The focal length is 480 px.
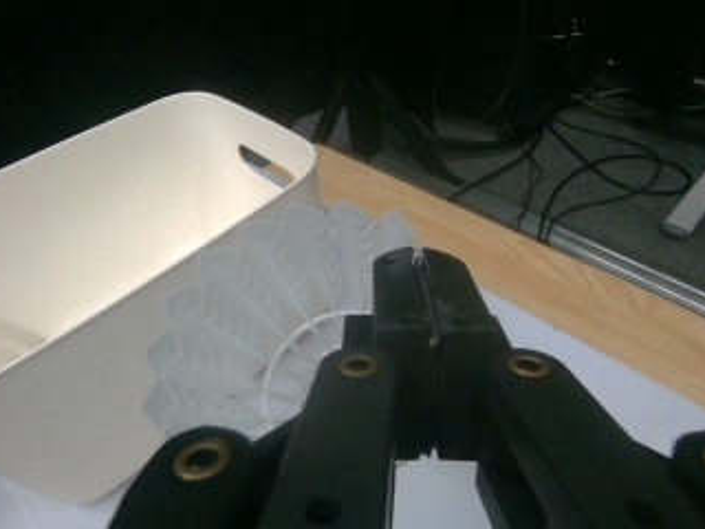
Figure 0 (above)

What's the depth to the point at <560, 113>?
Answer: Looks like 5.7 feet.
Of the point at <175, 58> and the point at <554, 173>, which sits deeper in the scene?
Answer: The point at <554, 173>, it's more distant.
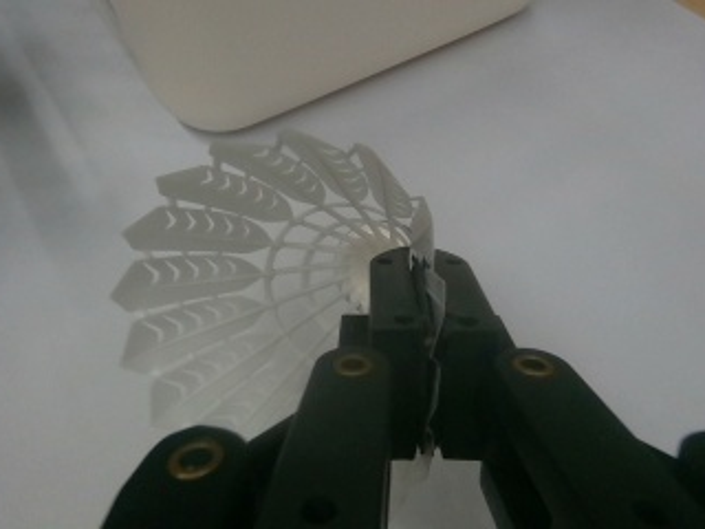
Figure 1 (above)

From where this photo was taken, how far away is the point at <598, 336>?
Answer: Roughly 0.6 feet.
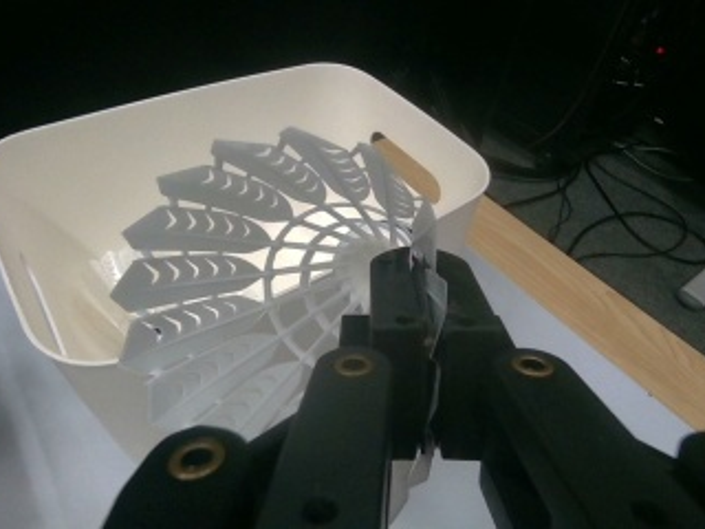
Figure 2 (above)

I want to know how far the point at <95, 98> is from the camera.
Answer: Somewhere near 3.7 feet.
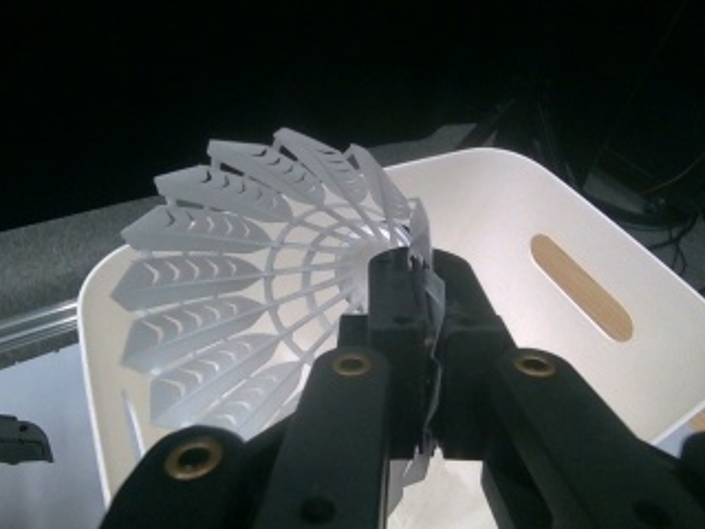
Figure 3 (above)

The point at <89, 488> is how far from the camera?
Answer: 0.9 feet or so.
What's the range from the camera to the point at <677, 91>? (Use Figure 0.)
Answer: Somewhere near 4.5 feet.
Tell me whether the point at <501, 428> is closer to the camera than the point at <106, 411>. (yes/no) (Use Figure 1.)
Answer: yes
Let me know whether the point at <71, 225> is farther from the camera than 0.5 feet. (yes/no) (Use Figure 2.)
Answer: yes
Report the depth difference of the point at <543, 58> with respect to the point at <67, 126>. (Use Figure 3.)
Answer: Around 0.8 feet, I think.
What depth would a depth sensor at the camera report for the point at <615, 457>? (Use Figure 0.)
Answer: The point at <615, 457> sits about 0.2 feet away.
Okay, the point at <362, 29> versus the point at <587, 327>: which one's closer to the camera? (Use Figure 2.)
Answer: The point at <587, 327> is closer to the camera.
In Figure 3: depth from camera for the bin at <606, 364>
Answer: 0.9 feet from the camera.
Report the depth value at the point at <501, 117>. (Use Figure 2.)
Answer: Approximately 5.1 feet.
